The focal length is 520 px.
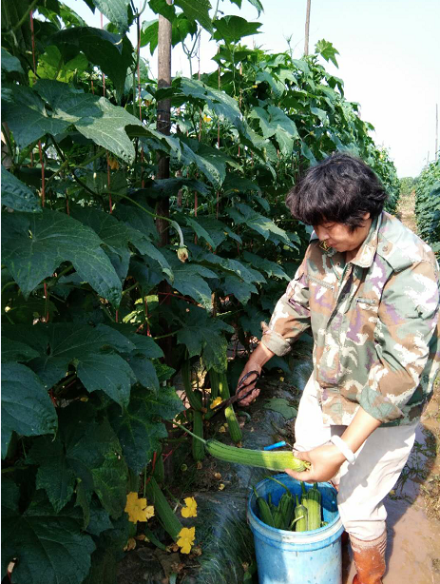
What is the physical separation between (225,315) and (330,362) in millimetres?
848

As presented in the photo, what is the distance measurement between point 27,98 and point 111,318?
0.73m

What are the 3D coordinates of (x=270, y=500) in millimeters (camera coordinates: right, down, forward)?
(242, 1001, 2498)

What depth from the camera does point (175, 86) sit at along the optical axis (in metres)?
2.10

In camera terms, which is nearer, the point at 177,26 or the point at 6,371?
the point at 6,371

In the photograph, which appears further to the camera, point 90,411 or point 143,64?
point 143,64

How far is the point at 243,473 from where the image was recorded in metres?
2.78

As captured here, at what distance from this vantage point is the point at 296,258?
4.11 m

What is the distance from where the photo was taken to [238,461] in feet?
6.91

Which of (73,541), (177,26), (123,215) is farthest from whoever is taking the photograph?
(177,26)

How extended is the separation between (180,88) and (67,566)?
1.59 metres

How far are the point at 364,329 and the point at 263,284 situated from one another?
150 cm

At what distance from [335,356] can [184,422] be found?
0.99 m

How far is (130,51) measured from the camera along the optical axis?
1528 millimetres

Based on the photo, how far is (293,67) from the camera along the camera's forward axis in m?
3.97

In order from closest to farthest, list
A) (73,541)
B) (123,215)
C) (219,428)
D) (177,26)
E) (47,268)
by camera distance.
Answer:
1. (47,268)
2. (73,541)
3. (123,215)
4. (177,26)
5. (219,428)

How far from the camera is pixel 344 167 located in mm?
1939

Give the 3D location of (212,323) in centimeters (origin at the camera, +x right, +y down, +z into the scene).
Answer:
(-3, 14, 233)

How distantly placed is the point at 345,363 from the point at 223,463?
1.00 m

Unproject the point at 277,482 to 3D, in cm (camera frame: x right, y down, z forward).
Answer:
(29, 95, 261)

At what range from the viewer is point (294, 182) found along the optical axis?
380cm

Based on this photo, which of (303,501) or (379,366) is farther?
(303,501)

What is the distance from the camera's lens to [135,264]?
1754 mm
